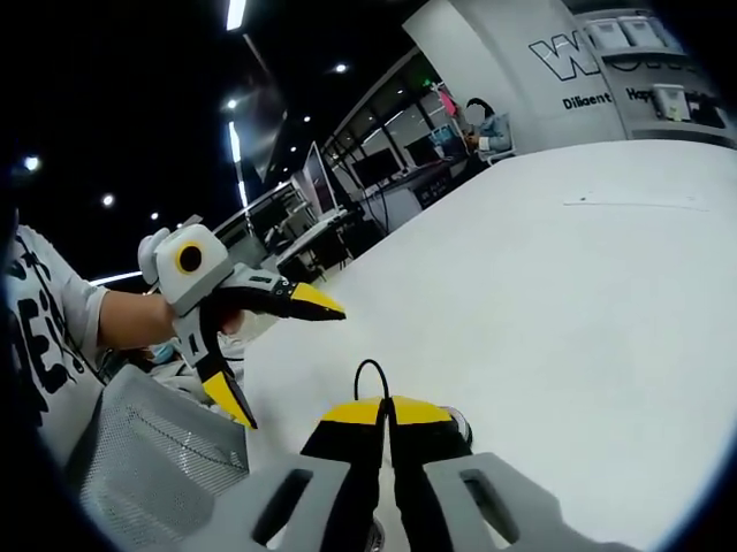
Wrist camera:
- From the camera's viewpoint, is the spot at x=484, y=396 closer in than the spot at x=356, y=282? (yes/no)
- yes
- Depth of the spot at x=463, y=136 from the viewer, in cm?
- 185.4 cm
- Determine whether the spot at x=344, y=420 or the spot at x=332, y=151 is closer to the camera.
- the spot at x=344, y=420
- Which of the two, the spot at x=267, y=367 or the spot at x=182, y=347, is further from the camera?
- the spot at x=267, y=367
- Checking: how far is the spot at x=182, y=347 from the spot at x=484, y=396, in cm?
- 24.5 cm
